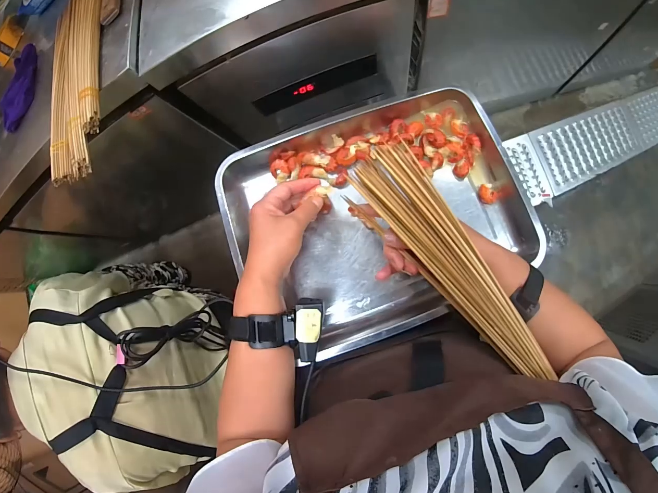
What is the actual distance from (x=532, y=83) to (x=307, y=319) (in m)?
1.19

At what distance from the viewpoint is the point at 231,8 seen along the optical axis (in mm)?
270

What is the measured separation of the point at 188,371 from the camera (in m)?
0.46

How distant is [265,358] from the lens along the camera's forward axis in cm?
32.0

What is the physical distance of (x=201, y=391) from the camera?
46.4 centimetres

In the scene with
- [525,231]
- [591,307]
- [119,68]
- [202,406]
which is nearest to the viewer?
[119,68]

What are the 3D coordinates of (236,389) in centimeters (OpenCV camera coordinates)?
(-9.8, 15.1, 30.3)

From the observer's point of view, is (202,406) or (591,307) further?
(591,307)

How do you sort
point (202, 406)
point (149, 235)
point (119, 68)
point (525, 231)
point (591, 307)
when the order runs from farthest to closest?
point (149, 235), point (591, 307), point (202, 406), point (525, 231), point (119, 68)

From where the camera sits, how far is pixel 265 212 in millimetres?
344

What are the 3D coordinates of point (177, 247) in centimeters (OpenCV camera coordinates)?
(-57.4, 1.6, 112.0)

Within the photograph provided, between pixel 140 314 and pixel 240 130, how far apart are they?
356 mm

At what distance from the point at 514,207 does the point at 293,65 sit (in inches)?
15.12

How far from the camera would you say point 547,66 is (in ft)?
2.86

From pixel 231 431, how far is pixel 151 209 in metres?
1.07

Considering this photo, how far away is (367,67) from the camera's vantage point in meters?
0.47

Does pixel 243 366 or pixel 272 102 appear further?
pixel 272 102

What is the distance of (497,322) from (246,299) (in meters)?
0.26

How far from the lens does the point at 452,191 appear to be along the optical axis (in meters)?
0.43

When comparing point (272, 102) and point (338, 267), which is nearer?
point (338, 267)

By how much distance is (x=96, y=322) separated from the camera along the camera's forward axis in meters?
0.37

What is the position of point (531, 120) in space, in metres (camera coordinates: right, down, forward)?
(0.744, -0.449, 0.937)

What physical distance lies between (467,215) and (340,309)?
21.8 cm
